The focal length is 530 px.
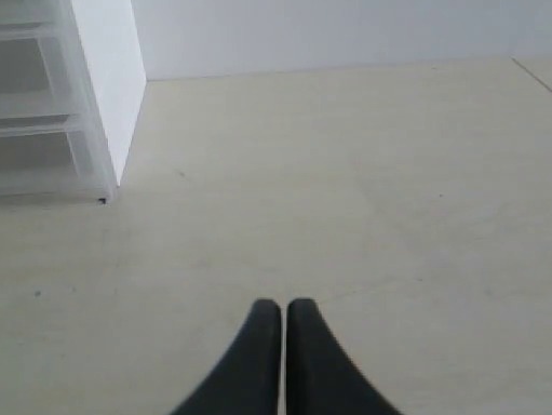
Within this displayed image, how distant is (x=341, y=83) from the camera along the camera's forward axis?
60.9cm

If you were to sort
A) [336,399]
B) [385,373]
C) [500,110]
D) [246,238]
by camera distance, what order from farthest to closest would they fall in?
[500,110] → [246,238] → [385,373] → [336,399]

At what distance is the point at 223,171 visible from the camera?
465 mm

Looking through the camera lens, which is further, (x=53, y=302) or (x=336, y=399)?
(x=53, y=302)

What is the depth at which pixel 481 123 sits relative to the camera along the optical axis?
514 mm

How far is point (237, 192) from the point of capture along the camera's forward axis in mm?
438

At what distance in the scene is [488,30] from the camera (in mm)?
630

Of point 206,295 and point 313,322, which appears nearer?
point 313,322

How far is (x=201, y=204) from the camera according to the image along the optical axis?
42.6 centimetres

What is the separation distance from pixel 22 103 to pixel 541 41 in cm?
58.1

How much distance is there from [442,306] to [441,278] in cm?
2.4

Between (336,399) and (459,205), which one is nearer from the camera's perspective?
(336,399)

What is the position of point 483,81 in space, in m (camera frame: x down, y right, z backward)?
(-0.142, 0.234, -0.595)

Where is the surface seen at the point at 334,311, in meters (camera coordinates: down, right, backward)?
(0.064, 0.036, -0.326)

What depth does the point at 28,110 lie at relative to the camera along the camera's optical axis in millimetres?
408

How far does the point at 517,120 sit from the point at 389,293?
280 mm

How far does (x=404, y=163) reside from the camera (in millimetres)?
462

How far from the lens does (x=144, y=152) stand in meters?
0.498

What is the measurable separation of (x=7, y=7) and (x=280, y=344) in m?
0.360

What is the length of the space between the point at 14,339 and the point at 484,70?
21.74 inches

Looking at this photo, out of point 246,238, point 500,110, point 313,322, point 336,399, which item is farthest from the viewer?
point 500,110

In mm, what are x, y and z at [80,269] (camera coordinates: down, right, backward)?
(42, -134, -372)

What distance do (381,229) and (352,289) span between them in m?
0.067
